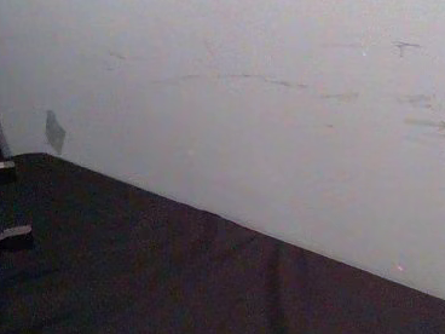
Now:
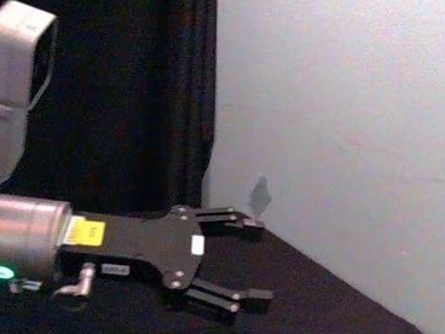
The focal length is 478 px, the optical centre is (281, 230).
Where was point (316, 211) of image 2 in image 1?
[107, 132]
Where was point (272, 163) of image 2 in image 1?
[53, 94]
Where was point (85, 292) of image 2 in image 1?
out of view
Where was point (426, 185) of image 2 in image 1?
[188, 83]
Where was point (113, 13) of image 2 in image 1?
out of view
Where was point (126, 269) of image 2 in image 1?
out of view
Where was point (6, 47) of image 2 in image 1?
out of view
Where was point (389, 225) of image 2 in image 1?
[171, 129]
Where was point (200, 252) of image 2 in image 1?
out of view
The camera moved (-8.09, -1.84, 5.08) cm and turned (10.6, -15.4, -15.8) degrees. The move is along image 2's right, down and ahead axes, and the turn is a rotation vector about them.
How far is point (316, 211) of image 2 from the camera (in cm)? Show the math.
Match in image 1: (107, 132)
Lens distortion: small
With the camera's turn undone = (107, 132) rotated by (-10.6, 15.4, 15.8) degrees = (262, 201)
Shift in x = 262 − 316 = -54 px
Pixels from centre = 262 − 281 = -19 px
Depth = (focal length × move right − pixels from centre × move ahead) ÷ shift = (478 × (-8.09) − (-19) × 5.08) ÷ (-54) = (-3867.02 − (-96.52)) ÷ (-54) = -3770.5 ÷ (-54) = 69.8 cm
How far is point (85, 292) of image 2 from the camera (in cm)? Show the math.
Match in image 1: out of view, so can't triangulate
Depth by eye ≈ 30.6 cm
